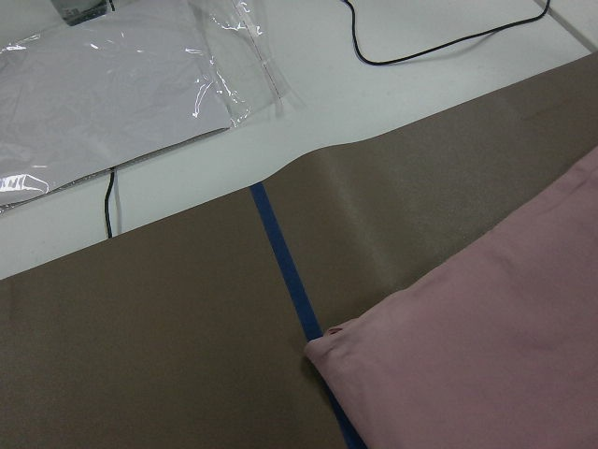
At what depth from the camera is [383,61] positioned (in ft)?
1.740

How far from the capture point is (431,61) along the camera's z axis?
519 millimetres

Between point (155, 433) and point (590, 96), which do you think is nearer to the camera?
point (155, 433)

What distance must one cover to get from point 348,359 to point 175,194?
0.965 feet

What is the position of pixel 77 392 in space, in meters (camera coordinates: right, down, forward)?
(-0.139, 0.104, 0.272)

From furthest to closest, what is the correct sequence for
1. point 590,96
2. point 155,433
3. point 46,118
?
point 46,118
point 590,96
point 155,433

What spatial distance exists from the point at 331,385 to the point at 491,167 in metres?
0.187

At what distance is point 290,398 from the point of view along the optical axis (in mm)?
251

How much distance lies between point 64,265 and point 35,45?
1.535ft

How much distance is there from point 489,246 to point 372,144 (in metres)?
0.114

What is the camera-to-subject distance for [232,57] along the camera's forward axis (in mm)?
570

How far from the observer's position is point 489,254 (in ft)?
0.906

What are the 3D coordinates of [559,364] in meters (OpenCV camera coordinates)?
(0.144, 0.076, 0.240)

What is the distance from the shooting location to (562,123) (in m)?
0.318

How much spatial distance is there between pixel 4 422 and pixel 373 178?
0.290 meters

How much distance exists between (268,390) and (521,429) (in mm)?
138

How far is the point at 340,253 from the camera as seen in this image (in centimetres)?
29.2

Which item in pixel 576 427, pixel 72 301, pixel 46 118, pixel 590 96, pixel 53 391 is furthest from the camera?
pixel 46 118

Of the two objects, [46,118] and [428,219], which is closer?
[428,219]

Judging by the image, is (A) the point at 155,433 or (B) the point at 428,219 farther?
(B) the point at 428,219

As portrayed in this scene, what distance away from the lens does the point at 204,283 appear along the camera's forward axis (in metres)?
0.296

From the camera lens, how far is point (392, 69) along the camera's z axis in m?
0.521

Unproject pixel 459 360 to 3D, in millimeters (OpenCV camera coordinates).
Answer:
(91, 76, 248)
